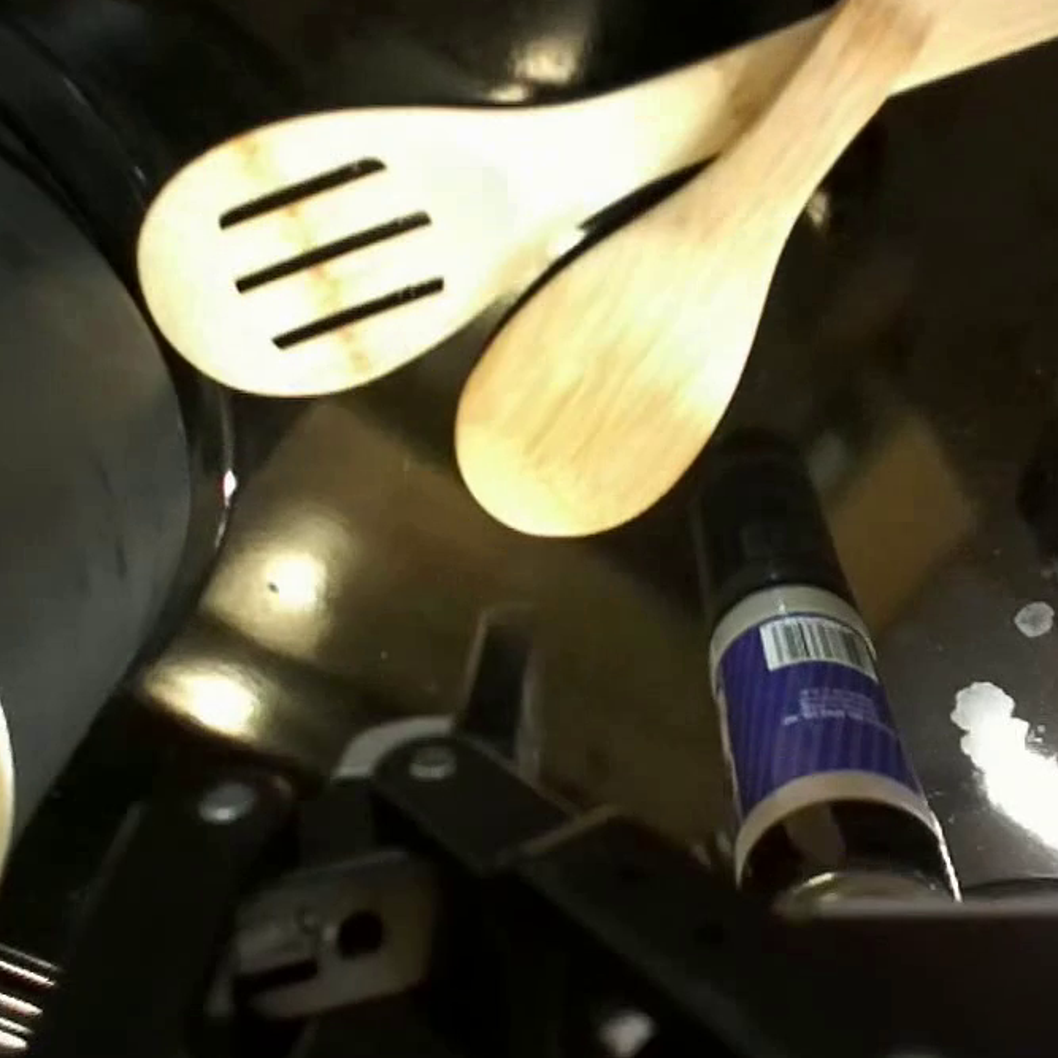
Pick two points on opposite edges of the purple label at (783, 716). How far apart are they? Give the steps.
Physical size ≈ 4.0 cm
Opposite edges: (724, 726), (883, 700)
Size in the image = sqrt((883 - 724)^2 + (726 - 700)^2) = 161 px
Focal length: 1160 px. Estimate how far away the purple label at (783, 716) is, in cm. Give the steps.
Distance = focal length * physical size / size in the image = 1160 * 4.0 / 161 = 28.8 cm
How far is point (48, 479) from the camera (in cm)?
20.5
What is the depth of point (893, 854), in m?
0.24
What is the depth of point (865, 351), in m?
0.29
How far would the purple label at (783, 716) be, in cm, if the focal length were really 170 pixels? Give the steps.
Distance = focal length * physical size / size in the image = 170 * 4.0 / 161 = 4.2 cm
